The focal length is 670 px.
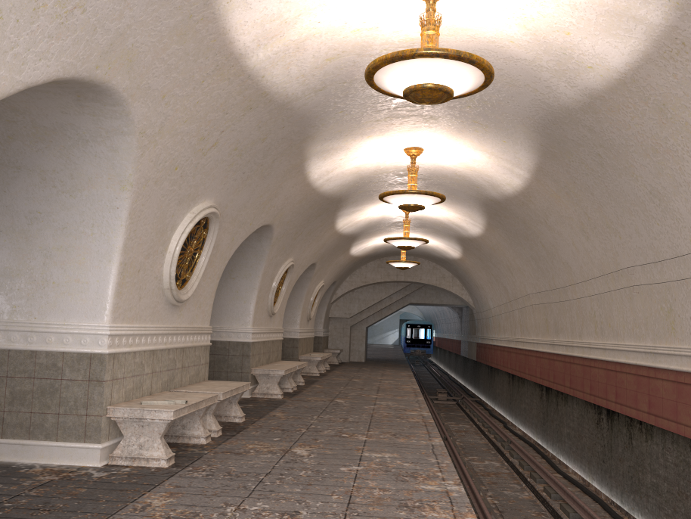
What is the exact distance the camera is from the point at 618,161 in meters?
7.06

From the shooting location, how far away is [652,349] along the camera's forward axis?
25.8ft

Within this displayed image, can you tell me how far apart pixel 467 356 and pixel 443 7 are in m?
23.1

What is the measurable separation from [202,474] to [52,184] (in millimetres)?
2765

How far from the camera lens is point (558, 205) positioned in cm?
959

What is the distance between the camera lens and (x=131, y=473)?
558cm

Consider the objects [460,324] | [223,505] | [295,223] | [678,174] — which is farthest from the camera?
[460,324]

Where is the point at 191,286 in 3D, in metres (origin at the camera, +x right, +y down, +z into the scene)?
(-1.81, 0.32, 7.90)

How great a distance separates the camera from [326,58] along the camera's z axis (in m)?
6.42

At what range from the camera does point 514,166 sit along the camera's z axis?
31.2 ft

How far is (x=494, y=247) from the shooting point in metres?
15.1

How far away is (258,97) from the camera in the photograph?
653cm

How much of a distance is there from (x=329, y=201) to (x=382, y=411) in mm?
3904

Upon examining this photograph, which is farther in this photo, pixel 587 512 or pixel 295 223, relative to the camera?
pixel 295 223

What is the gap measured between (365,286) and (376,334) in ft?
122

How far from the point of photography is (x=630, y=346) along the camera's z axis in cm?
862

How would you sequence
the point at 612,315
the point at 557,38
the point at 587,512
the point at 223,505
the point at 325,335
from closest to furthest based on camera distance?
the point at 223,505
the point at 557,38
the point at 587,512
the point at 612,315
the point at 325,335

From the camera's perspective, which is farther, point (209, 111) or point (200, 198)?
point (200, 198)

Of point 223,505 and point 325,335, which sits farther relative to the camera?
point 325,335

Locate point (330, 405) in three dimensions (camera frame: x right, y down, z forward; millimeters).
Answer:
(-245, 2423, 11119)

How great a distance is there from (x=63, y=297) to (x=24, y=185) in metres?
1.02

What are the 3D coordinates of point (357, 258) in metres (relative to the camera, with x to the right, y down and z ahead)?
(0.41, -0.03, 21.73)

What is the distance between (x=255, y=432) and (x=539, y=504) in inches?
175
